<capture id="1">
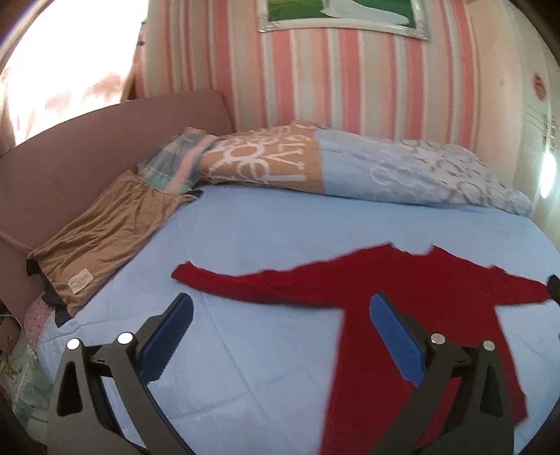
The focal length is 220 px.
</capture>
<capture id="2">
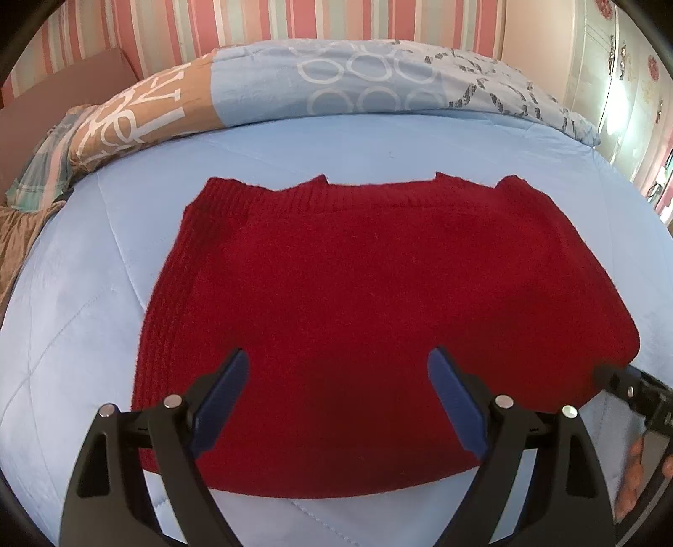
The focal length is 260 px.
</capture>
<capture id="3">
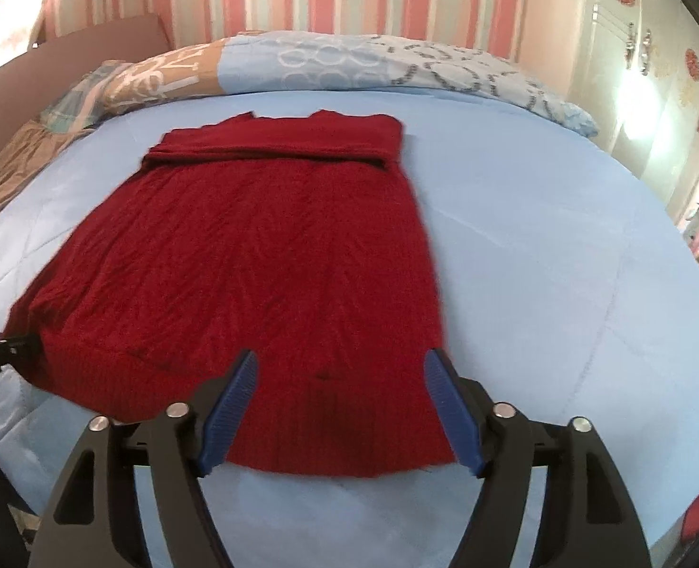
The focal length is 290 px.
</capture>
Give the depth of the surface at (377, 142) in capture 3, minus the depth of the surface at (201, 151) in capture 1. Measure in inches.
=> -24.8
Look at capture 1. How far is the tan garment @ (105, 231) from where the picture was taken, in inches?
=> 22.2
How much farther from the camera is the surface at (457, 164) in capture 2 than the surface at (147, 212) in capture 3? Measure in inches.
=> 2.3
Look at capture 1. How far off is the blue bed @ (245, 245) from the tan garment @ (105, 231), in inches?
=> 20.1
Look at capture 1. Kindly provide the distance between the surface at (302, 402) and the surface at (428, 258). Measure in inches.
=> 18.3
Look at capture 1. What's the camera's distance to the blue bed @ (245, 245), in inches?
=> 23.4
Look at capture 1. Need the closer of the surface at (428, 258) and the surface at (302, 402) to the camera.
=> surface at (302, 402)
